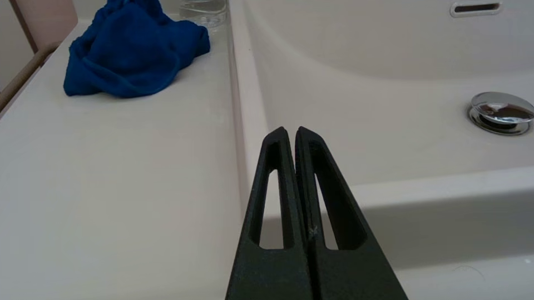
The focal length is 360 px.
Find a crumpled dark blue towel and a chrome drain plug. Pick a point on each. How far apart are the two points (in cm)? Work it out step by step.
Crumpled dark blue towel: pixel (130, 48), depth: about 35.0 cm
Chrome drain plug: pixel (503, 112), depth: about 41.2 cm
Difference across the image: about 40.5 cm
Depth difference = 41.2 - 35.0 = 6.2 cm
Distance = sqrt(difference across the image^2 + depth difference^2) = sqrt(40.5^2 + 6.2^2) = 41.0 cm
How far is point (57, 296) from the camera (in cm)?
19.8
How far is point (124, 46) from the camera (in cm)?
34.8
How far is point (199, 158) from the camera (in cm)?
28.0
